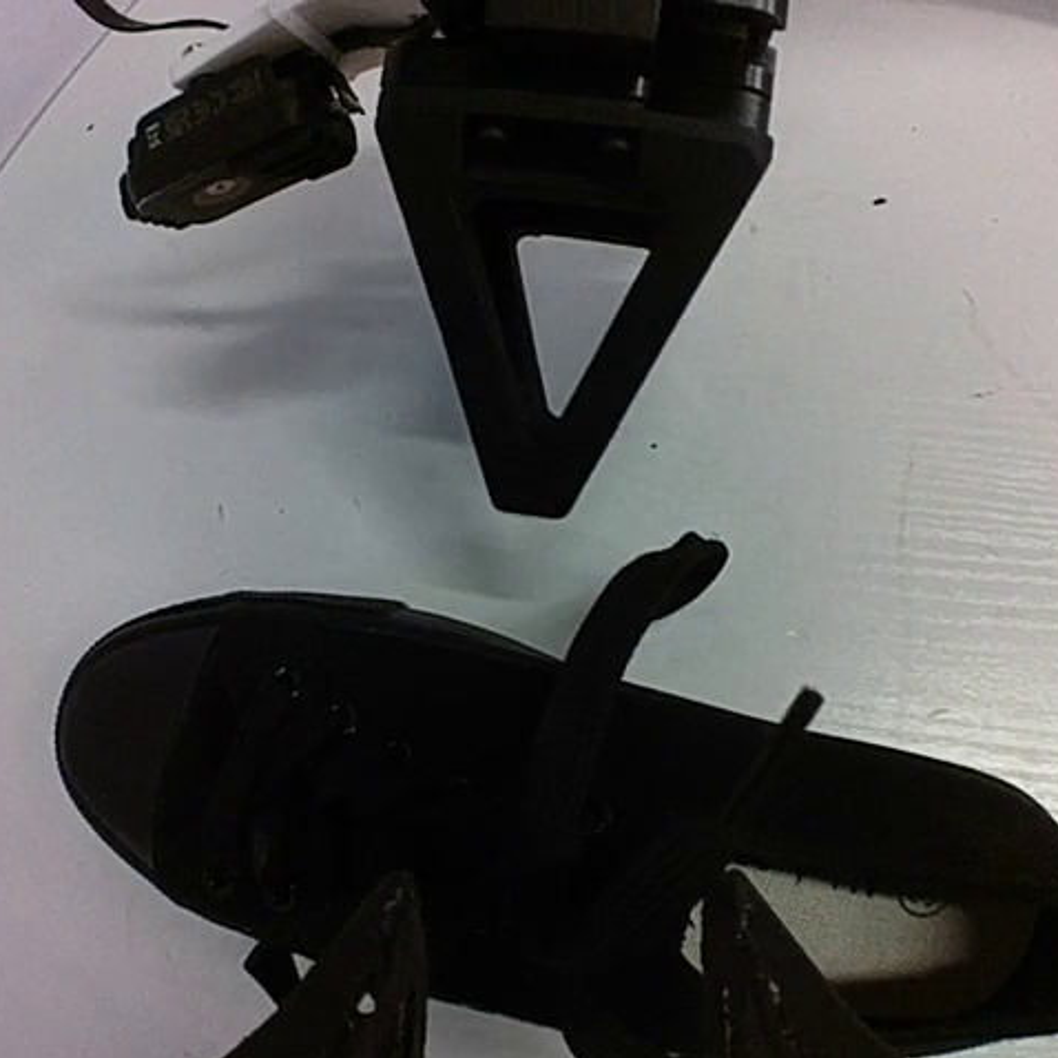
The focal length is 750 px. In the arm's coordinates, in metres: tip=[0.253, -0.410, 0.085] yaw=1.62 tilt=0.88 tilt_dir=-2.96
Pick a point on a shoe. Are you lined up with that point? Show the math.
Shoe: pixel (273, 751)
Where the gripper would land, going straight down: (595, 889)
Error right in the image: about -0.071 m
Error up in the image: about 0.024 m
Image right, in the arm's axes = (cos(yaw), sin(yaw)) = (cos(1.62), sin(1.62)) = (-0.049, 0.999)
Image up, in the arm's axes = (-sin(yaw), cos(yaw)) = (-0.999, -0.049)
Move = error right * image right + error up * image up = -0.071 * (-0.049, 0.999) + 0.024 * (-0.999, -0.049) = (-0.020, -0.072) m
Target = tip + move = (0.253, -0.410) + (-0.020, -0.072) = (0.233, -0.482) m
Length of the move = sqrt((-0.020)^2 + (-0.072)^2) = 0.075 m
Lined up (within 0.02 m)? 0.075 >= 0.02, so no
